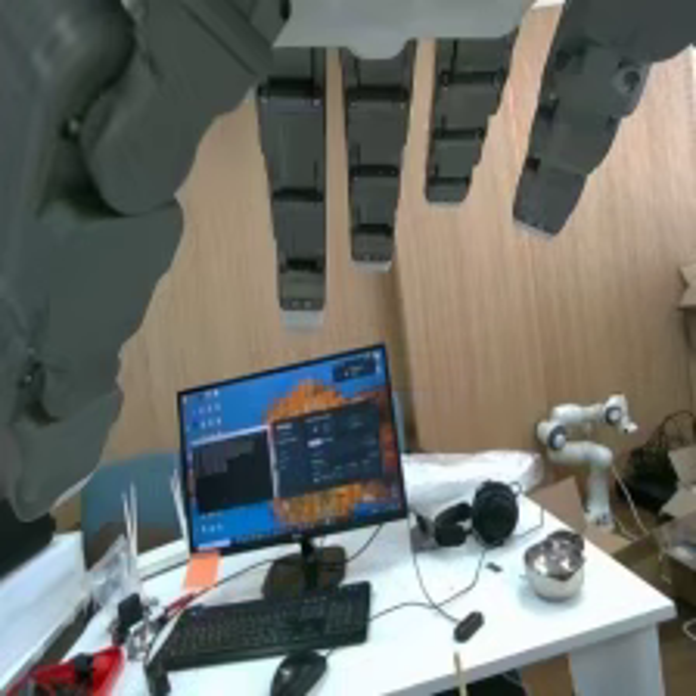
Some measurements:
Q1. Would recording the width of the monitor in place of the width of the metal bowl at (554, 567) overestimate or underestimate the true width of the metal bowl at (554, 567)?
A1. overestimate

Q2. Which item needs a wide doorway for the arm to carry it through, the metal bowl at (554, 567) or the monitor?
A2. the monitor

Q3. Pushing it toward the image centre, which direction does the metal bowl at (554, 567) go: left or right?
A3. left

